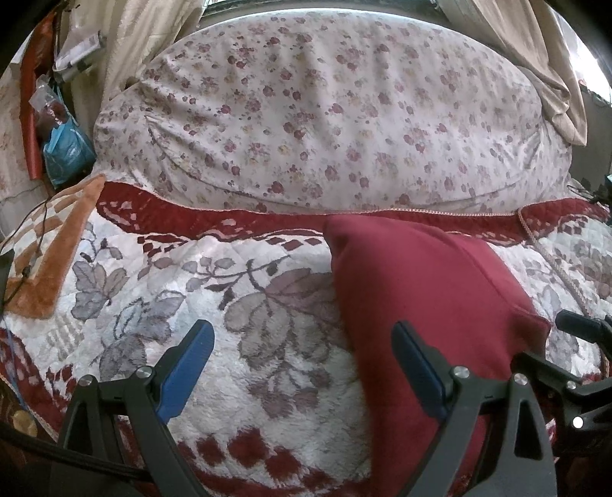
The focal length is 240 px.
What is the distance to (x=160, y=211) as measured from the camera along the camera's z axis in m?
0.442

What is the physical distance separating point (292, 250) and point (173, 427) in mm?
268

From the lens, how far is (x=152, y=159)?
470 mm

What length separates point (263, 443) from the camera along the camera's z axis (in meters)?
0.136

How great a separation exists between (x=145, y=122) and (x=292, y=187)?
47.0 cm

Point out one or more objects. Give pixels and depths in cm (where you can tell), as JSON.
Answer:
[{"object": "big flowered pillow", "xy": [325, 115], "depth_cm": 42.5}, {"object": "blue bag", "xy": [65, 153]}]

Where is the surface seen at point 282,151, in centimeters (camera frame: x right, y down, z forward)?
(-4.2, -21.7, 45.0)

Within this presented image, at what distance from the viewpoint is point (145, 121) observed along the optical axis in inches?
18.12

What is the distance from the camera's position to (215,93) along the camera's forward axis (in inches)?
17.42

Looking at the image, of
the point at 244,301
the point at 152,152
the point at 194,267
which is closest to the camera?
the point at 244,301

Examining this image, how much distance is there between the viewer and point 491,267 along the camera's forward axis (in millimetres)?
181

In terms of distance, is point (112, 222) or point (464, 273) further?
point (112, 222)

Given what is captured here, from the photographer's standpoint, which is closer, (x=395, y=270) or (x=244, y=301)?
(x=395, y=270)

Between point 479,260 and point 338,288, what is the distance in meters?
0.147

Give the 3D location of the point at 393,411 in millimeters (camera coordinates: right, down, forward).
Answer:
(51, 88, 105)

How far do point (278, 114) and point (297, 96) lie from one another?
0.200ft

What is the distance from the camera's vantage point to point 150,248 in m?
0.388

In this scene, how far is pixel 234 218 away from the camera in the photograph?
0.440 m
